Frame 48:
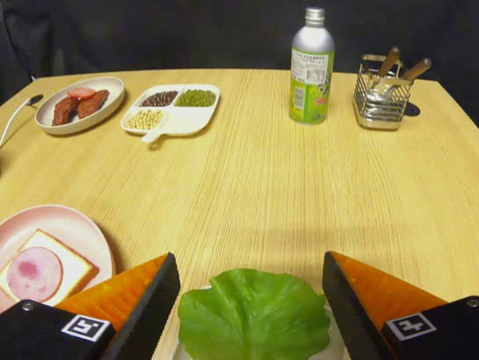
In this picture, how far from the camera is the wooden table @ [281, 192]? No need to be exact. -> Around 340 millimetres
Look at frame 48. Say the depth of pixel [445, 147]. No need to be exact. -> Around 354 millimetres
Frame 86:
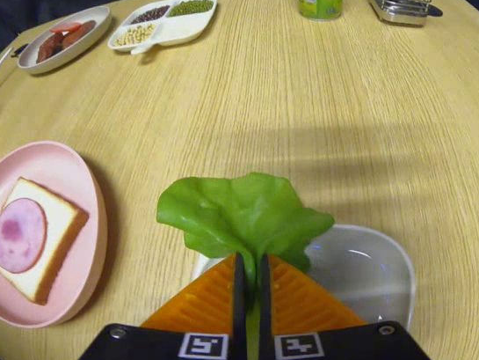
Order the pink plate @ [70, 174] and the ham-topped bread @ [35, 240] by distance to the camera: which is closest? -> The ham-topped bread
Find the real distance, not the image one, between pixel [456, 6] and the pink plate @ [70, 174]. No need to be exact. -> Around 609 millimetres
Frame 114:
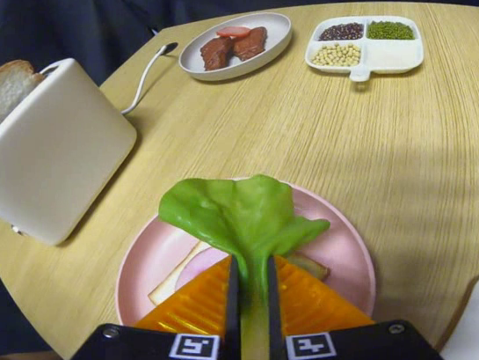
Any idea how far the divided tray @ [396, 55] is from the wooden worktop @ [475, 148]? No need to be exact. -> Around 172 millimetres
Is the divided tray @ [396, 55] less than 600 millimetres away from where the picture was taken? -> Yes
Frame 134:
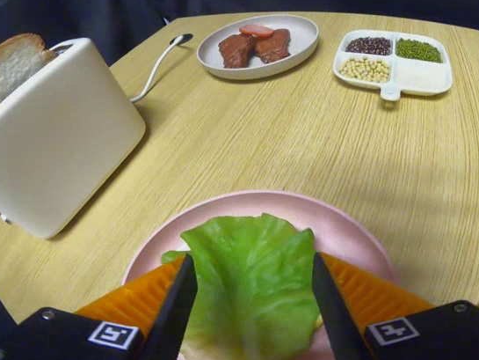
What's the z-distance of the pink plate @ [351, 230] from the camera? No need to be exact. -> Around 181 millimetres
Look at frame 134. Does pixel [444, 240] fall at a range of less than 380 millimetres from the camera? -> Yes
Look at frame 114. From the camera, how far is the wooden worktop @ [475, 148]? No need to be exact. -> Around 197 millimetres
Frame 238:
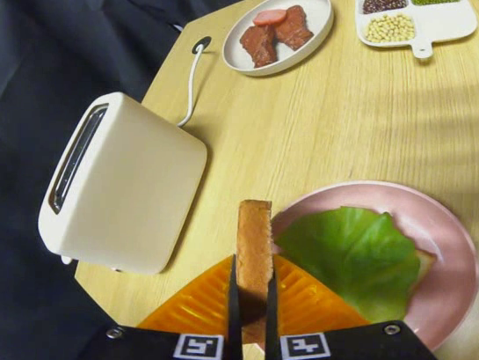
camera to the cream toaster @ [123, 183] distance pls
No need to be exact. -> Around 297 millimetres
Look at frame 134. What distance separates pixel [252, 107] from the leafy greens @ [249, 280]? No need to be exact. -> Around 243 millimetres
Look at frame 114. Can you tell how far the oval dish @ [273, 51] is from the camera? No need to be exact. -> Around 376 millimetres
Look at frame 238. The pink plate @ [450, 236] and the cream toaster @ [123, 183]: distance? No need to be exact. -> Around 309 millimetres
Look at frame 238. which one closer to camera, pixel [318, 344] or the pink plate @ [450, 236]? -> Pixel [318, 344]
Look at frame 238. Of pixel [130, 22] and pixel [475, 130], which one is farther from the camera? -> Pixel [130, 22]
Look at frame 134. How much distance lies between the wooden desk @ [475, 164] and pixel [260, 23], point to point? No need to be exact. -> Around 459 millimetres
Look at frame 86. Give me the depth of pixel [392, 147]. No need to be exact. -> Around 214 millimetres
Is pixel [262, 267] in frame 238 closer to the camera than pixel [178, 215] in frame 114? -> Yes
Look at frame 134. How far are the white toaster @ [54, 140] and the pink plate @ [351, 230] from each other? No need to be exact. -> Around 285 millimetres
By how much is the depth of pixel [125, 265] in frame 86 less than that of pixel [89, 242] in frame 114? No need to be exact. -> 108 millimetres
